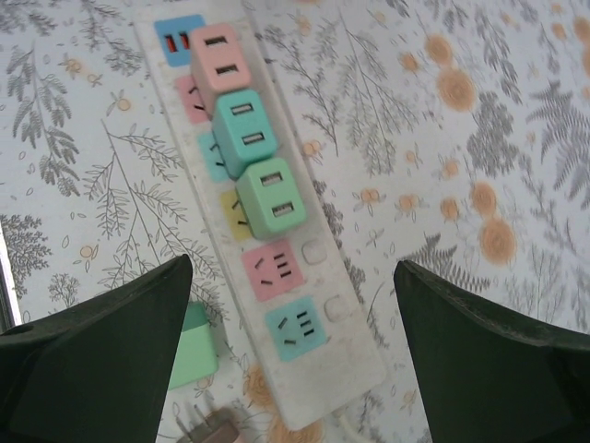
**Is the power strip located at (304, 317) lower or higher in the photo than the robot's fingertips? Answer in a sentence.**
The power strip located at (304, 317) is lower in the photo.

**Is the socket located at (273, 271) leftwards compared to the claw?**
yep

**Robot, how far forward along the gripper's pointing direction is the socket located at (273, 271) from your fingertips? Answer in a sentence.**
Along the tool axis, the socket located at (273, 271) sits beyond the tool tip by 47 millimeters.

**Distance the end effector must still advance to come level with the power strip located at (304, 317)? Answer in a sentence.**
Along the gripper's pointing direction, the power strip located at (304, 317) lies ahead of the fingertips by 25 millimeters.

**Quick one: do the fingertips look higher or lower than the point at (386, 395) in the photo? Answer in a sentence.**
In the photo, the fingertips appear higher than the point at (386, 395).

